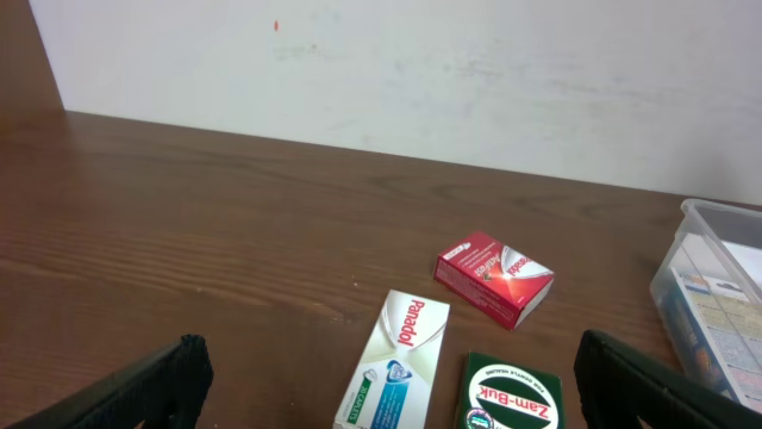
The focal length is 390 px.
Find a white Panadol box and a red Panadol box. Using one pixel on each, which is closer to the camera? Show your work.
White Panadol box: pixel (385, 404), depth ≈ 23.1 cm
Red Panadol box: pixel (488, 273), depth ≈ 34.3 cm
Compare the depths: 23.1 < 34.3
Closer: white Panadol box
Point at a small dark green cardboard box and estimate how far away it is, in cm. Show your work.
Position in the image: (512, 398)
Edge pixels: (461, 390), (561, 390)
Apparent size = 561 - 461 = 100 px
Actual size ≈ 6.7 cm
Distance = focal length * actual size / apparent size = 390 * 6.7 / 100 = 26.1 cm
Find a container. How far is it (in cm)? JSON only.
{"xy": [707, 280], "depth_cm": 30.2}
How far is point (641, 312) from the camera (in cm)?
36.7
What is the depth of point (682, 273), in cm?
34.0
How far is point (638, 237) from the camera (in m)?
0.482
